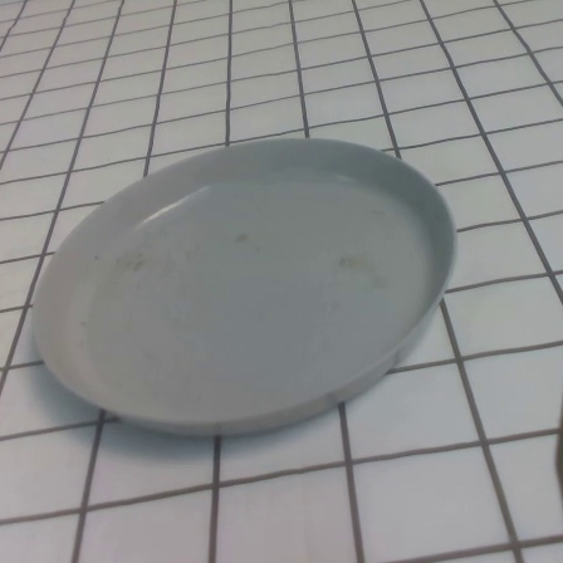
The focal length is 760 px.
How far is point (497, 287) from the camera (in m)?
0.34
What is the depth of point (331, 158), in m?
0.42
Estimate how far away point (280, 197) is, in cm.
42.3
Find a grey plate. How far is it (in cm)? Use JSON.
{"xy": [246, 287], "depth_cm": 37.0}
